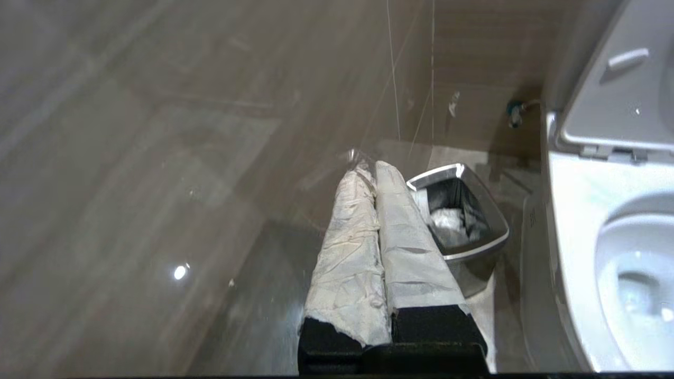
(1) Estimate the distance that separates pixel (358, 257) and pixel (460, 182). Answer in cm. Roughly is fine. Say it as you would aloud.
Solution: seventy-eight centimetres
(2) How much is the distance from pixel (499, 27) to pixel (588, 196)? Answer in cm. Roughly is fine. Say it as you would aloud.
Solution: forty-nine centimetres
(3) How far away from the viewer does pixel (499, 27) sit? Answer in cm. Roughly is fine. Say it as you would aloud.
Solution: eighty-four centimetres
